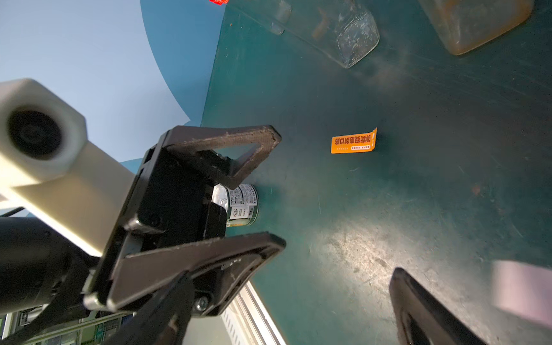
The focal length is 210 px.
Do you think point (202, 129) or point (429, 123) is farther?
point (429, 123)

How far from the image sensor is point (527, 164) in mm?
146

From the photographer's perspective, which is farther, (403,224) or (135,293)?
(403,224)

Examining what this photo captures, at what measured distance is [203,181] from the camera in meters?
0.170

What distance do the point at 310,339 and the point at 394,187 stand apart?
225 millimetres

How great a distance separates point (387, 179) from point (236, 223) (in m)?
0.270

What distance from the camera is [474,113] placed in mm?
170

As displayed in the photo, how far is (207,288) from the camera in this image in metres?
0.130

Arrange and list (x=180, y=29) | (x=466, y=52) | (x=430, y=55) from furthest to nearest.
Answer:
(x=180, y=29), (x=430, y=55), (x=466, y=52)

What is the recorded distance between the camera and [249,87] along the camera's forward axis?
1.523ft

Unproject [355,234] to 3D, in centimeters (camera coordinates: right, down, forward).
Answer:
(9.4, 6.7, 25.1)

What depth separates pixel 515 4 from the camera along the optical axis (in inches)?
5.41

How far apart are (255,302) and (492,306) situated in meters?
0.337

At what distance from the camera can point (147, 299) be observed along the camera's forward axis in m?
0.109

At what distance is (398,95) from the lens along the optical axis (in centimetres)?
21.9

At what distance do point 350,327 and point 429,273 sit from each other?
0.114m

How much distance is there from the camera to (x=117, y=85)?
0.613 meters

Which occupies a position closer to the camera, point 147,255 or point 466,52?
point 147,255

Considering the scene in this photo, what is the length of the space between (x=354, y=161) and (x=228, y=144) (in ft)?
0.540

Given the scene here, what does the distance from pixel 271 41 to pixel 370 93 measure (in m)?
0.255

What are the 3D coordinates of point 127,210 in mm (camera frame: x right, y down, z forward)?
(-85, 20, 128)

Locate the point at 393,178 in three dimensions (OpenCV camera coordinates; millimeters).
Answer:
(124, 6, 220)

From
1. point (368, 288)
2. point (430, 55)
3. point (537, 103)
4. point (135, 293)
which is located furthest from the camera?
point (368, 288)
